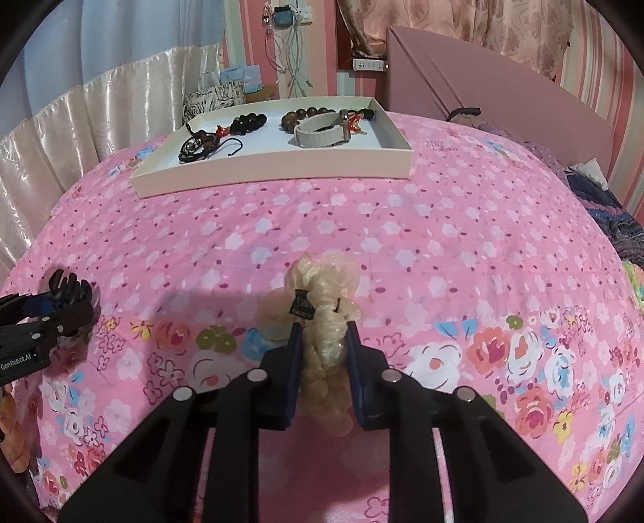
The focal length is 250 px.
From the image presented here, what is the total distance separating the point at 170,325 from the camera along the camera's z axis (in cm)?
14.0

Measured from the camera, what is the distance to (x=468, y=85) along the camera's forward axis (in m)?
0.801

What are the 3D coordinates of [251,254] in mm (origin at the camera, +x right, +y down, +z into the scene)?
(-53, -7, 180)

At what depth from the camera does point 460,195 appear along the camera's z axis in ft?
0.718

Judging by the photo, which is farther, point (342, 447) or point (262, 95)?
point (262, 95)

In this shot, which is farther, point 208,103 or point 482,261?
point 208,103

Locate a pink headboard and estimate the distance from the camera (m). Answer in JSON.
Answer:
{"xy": [483, 81], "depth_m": 0.767}

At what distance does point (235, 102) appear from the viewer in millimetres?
730

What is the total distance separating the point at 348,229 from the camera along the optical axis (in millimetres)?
195

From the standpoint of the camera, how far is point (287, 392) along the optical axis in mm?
70

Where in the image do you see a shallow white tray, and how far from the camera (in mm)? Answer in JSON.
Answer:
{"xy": [274, 171], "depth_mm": 237}

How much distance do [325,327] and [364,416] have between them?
49 millimetres

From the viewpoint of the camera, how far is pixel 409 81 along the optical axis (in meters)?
0.838

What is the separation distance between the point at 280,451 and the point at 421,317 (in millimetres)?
111

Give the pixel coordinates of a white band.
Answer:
[322,135]

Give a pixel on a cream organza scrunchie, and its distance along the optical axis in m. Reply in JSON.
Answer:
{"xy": [326, 306], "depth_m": 0.116}

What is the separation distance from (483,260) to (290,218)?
16.4 centimetres

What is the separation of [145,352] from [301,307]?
11.3 centimetres

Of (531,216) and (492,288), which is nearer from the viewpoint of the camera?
(492,288)

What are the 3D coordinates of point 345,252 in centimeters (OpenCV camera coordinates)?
(1.7, -0.8, 17.8)

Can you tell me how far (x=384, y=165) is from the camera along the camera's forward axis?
23.0 centimetres
